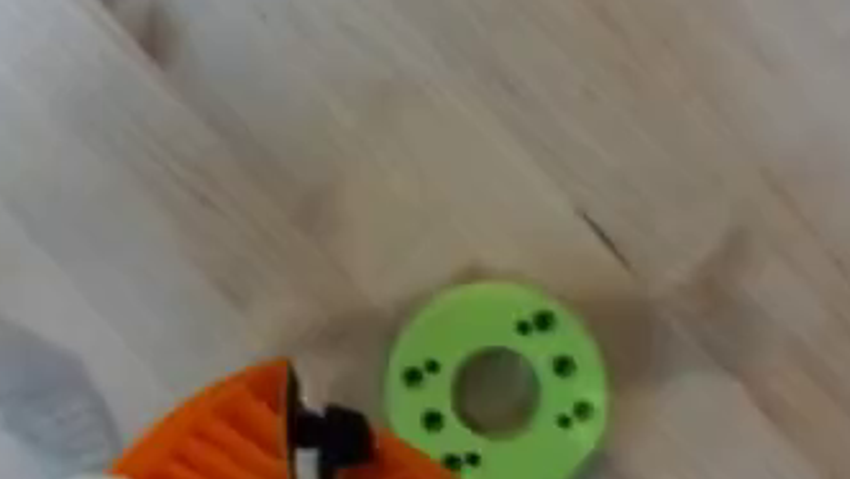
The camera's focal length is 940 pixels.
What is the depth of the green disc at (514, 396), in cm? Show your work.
Actual size ≈ 8.9 cm
Opposite edges: (413, 320), (591, 454)
Size in pixels = √((591 − 413)² + (454 − 320)²) = 223 px
Depth = focal length × actual size ÷ size in pixels = 940 × 8.9 ÷ 223 = 37.5 cm
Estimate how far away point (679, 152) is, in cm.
38.4
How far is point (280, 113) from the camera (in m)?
0.395
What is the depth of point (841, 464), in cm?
38.7
